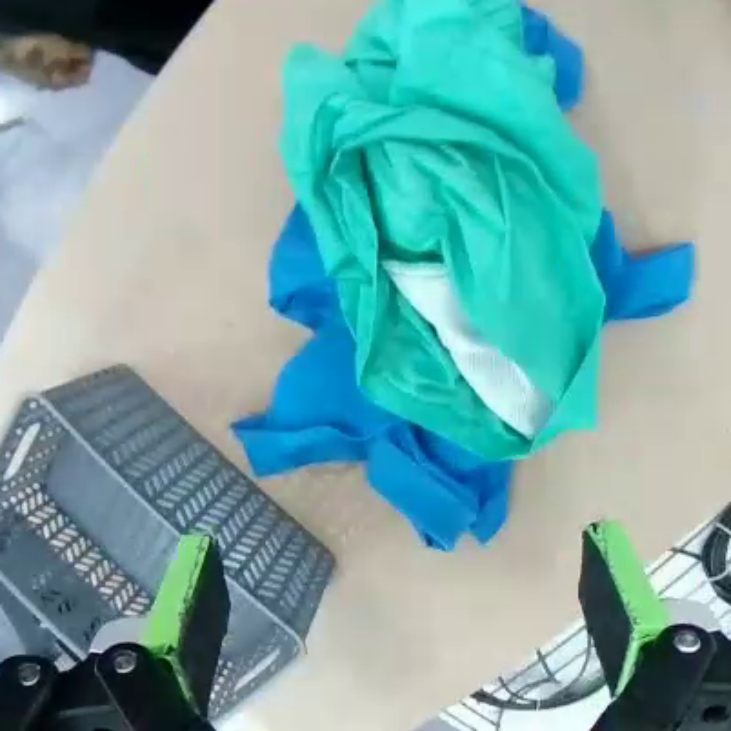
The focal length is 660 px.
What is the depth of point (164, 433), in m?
0.526
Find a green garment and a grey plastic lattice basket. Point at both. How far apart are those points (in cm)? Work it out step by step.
Green garment: pixel (433, 148), depth ≈ 33.7 cm
Grey plastic lattice basket: pixel (95, 484), depth ≈ 59.6 cm
Difference across the image ≈ 41.9 cm
Depth difference = 59.6 − 33.7 = 25.9 cm
Straight-line distance = √(difference across the image² + depth difference²) = √(41.9² + 25.9²) = 49.3 cm
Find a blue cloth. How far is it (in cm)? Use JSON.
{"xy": [320, 420], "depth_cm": 48.9}
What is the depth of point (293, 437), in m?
0.491
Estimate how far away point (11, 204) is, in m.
1.471
